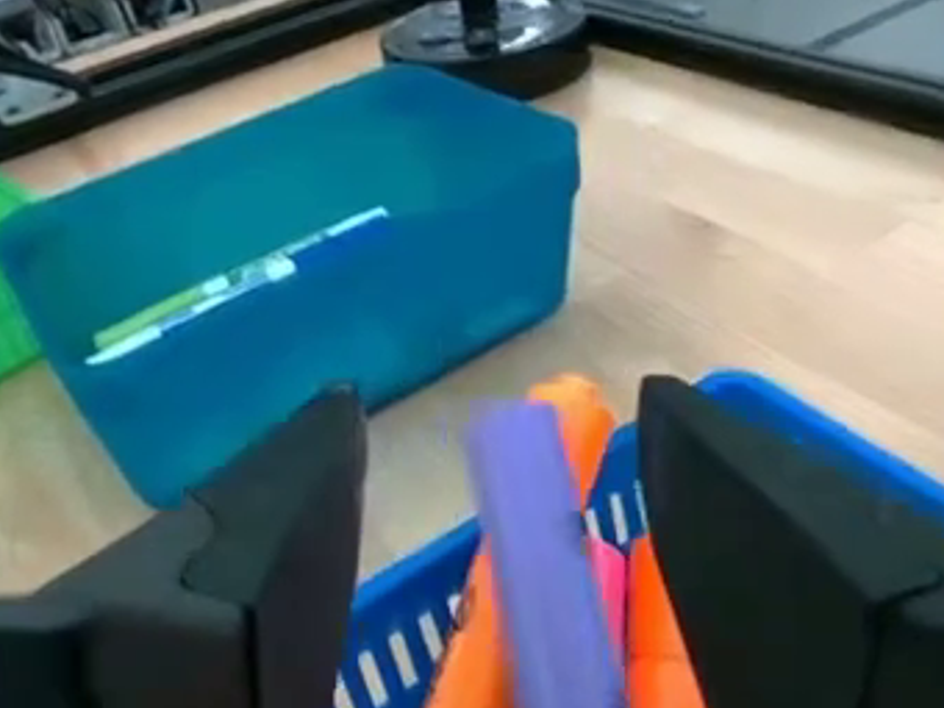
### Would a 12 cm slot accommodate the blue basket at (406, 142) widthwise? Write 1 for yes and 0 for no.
0

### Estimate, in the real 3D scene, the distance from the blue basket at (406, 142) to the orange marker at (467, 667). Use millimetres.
about 262 mm

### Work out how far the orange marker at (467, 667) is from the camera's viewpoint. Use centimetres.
about 15.4 cm

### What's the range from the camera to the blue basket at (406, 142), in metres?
about 0.387 m

